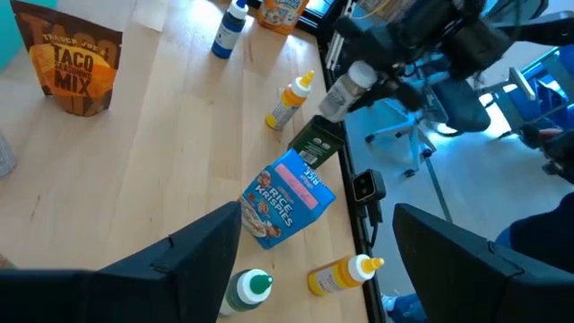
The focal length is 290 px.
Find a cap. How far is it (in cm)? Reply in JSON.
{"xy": [361, 73], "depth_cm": 42.8}
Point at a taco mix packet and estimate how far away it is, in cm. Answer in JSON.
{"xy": [73, 46], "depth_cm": 27.4}
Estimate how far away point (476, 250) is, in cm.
6.8
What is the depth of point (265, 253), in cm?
37.0
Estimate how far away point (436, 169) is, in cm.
233.3
